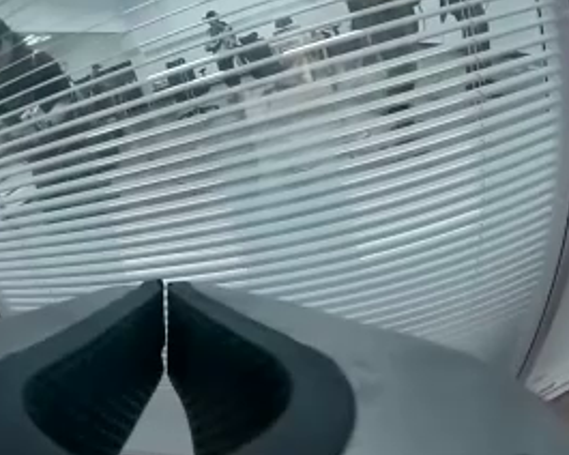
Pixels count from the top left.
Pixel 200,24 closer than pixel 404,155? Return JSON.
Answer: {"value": true}
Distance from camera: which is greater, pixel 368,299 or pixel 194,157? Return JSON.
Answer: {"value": "pixel 368,299"}
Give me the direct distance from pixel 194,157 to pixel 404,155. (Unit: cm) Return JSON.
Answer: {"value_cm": 25.4}
